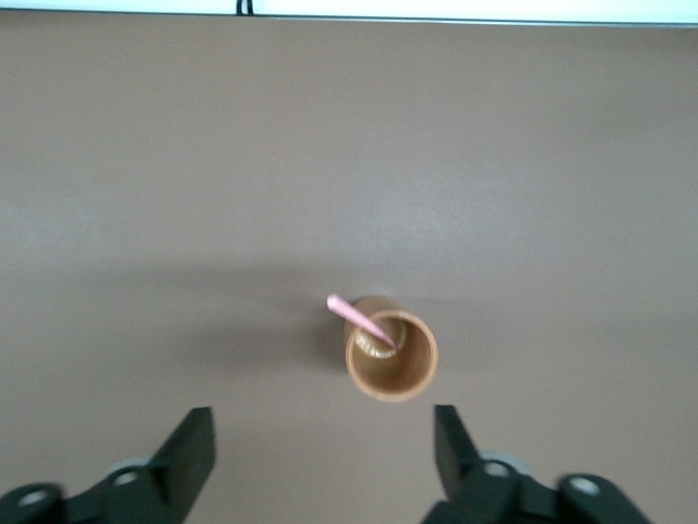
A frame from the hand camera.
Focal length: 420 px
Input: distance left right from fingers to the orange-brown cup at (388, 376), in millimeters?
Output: Best guess: 52 millimeters right.
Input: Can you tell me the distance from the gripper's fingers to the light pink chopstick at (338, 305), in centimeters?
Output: I'd put it at 16.0 centimeters.
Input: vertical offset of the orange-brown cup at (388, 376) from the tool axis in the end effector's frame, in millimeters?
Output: You'd move 88 millimeters down.
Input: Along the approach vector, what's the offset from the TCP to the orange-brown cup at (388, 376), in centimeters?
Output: About 26.5 centimeters along the axis.
